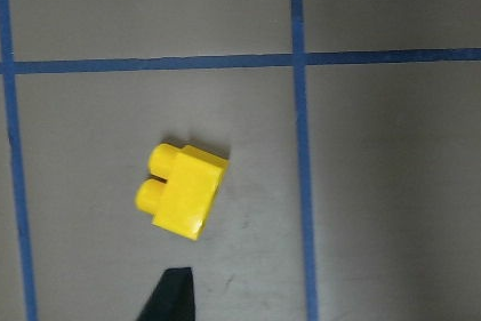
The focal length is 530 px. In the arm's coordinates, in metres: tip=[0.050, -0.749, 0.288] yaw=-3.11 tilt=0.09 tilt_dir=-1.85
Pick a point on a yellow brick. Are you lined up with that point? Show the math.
Yellow brick: at (183, 190)
Where the gripper would land: (326, 146)
Gap right in the image ≈ -0.114 m
Gap up in the image ≈ -0.028 m
Image right, in the arm's axes = (cos(yaw), sin(yaw)) = (cos(-3.11), sin(-3.11)) = (-1.000, -0.032)
Image up, in the arm's axes = (-sin(yaw), cos(yaw)) = (0.032, -1.000)
Move = gap right · image right + gap up · image up = -0.114 · (-1.000, -0.032) + (-0.028) · (0.032, -1.000) = (0.113, 0.032) m
Goal = tip + move = (0.050, -0.749) + (0.113, 0.032) = (0.163, -0.717) m
Distance to move = √(0.113² + 0.032²) = 0.117 m
Lined up (within 0.02 m)? 0.117 ≥ 0.02, so no
